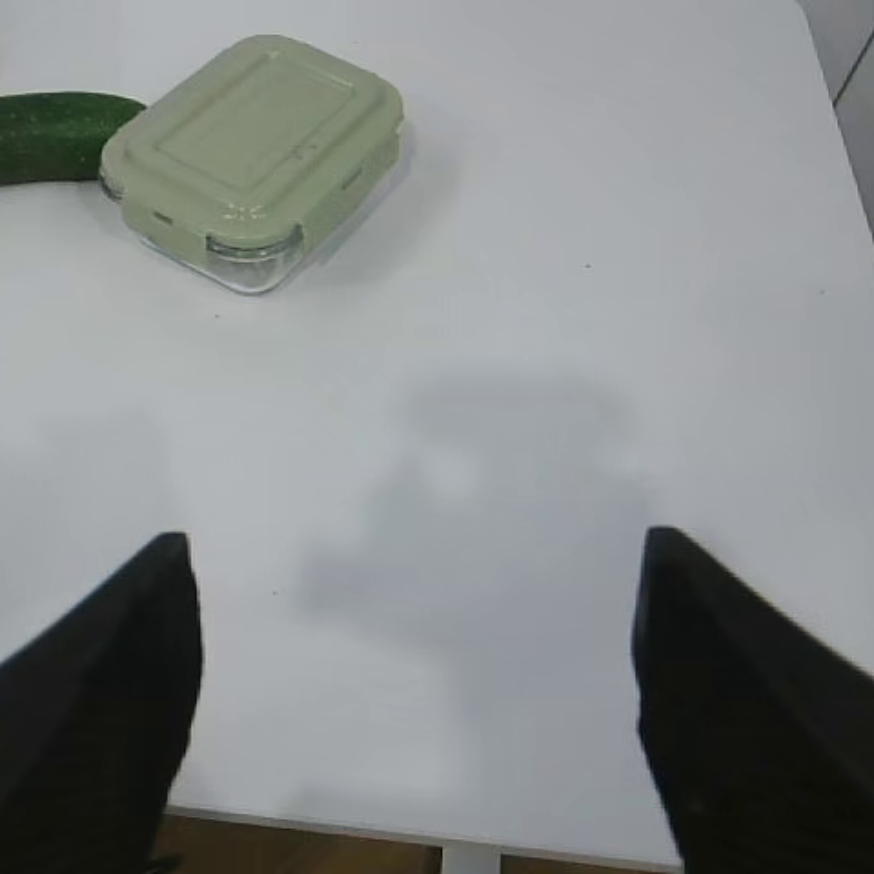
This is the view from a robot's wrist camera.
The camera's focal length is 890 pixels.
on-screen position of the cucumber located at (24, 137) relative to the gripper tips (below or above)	above
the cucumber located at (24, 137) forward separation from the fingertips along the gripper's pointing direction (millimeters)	362
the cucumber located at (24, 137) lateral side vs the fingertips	left
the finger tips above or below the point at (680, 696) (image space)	above
